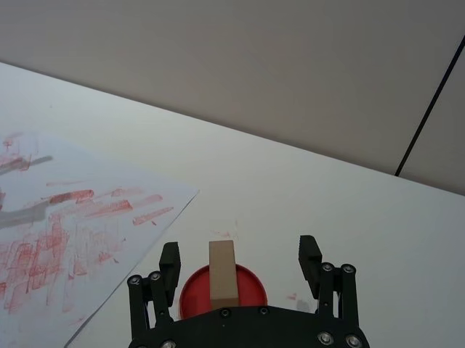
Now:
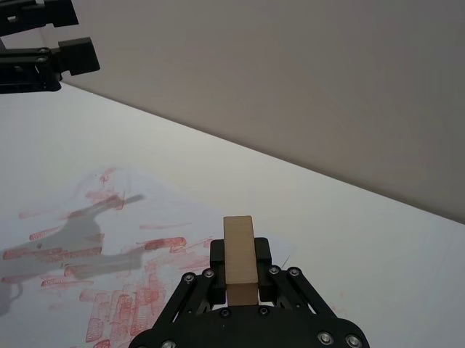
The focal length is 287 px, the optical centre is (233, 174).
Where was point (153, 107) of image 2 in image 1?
[67, 74]
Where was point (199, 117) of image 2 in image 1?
[115, 81]
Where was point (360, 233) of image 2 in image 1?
[261, 174]
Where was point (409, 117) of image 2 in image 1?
[300, 68]
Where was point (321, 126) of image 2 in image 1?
[228, 82]
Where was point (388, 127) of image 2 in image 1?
[284, 79]
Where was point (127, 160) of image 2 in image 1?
[35, 125]
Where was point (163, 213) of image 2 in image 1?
[72, 170]
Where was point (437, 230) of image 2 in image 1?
[326, 167]
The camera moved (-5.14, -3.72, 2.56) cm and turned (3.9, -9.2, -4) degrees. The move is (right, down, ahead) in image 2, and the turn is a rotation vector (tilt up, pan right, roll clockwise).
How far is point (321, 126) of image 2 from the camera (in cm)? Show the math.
In image 1: (228, 82)
Lens distortion: small
Without the rotation = (228, 82) rotated by (-3.9, 9.2, 4) degrees = (280, 104)
Shift in x = 280 - 321 = -41 px
Pixels from centre = 280 - 233 = 47 px
Depth = (focal length * move right - pixels from centre * move ahead) / shift = (287 * (-5.14) - 47 * 2.56) / (-41) = (-1475.18 - 120.32) / (-41) = -1595.5 / (-41) = 38.9 cm
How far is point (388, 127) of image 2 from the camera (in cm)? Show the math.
In image 1: (284, 79)
Lens distortion: small
Without the rotation = (284, 79) rotated by (-3.9, 9.2, 4) degrees = (338, 102)
Shift in x = 338 - 388 = -50 px
Pixels from centre = 338 - 233 = 105 px
Depth = (focal length * move right - pixels from centre * move ahead) / shift = (287 * (-5.14) - 105 * 2.56) / (-50) = (-1475.18 - 268.8) / (-50) = -1743.98 / (-50) = 34.9 cm
